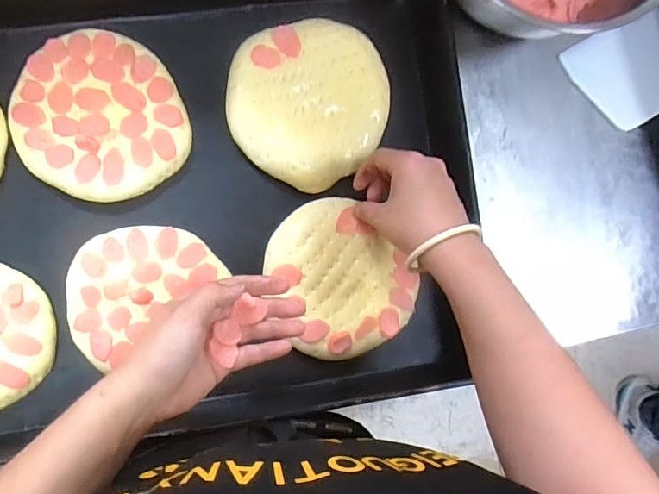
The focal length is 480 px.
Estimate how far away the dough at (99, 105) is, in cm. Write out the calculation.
Endpoints: (7, 122), (191, 123)
True size ≈ 16.7 cm
Apparent size = √((191 − 7)² + (123 − 122)²) = 184 px
Distance from the camera = focal length × true size / apparent size = 480 × 16.7 / 184 = 43.6 cm
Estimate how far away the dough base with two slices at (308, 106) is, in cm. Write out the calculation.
Endpoints: (309, 18), (309, 194)
True size ≈ 16.6 cm
Apparent size = 194 − 18 = 176 px
Distance from the camera = focal length × true size / apparent size = 480 × 16.6 / 176 = 45.3 cm
